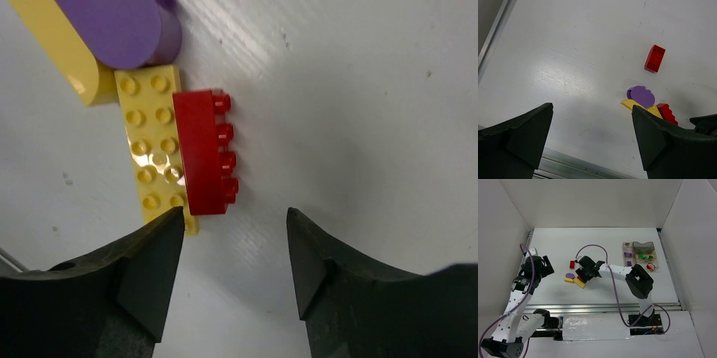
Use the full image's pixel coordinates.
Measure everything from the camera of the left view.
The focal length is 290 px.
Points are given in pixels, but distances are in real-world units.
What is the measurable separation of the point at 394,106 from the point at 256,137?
0.077m

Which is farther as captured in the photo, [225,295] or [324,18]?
[225,295]

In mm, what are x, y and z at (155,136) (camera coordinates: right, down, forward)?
(-48, -21, 155)

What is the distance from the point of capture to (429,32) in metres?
0.146

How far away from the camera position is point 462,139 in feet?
0.525

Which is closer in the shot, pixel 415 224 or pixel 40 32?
pixel 40 32

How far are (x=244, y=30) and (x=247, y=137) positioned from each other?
0.187 ft

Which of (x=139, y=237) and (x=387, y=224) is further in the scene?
(x=387, y=224)

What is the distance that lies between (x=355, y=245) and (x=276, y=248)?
0.164ft

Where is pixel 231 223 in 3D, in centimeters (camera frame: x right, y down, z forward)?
(-0.9, 3.0, 18.8)

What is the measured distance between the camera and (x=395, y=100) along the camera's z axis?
15.7 cm

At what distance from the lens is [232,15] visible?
0.497ft

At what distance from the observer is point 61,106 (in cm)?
17.5

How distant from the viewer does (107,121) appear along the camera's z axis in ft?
0.574

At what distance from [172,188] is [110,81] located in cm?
6.3

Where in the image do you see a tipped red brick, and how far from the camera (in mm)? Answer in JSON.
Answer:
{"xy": [202, 152], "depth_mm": 145}

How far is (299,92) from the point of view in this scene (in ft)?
0.526

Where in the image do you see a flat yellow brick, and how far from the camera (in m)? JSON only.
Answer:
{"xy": [153, 149], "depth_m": 0.158}

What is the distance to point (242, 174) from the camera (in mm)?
177
